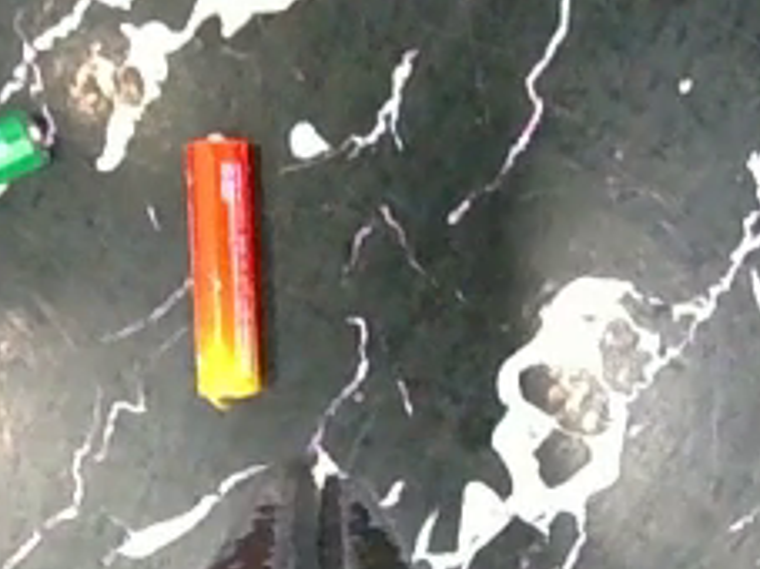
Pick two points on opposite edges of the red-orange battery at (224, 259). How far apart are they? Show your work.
Real size ≈ 4.3 cm
Edges: (218, 138), (231, 399)
Size in the image = √((231 − 218)² + (399 − 138)²) = 261 px
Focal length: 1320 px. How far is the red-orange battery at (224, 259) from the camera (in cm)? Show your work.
Depth = focal length × real size / size in the image = 1320 × 4.3 / 261 = 21.7 cm
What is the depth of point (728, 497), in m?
0.225
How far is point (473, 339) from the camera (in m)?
0.225
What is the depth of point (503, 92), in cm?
22.0
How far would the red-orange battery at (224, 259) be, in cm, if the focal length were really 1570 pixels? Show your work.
Depth = focal length × real size / size in the image = 1570 × 4.3 / 261 = 25.9 cm
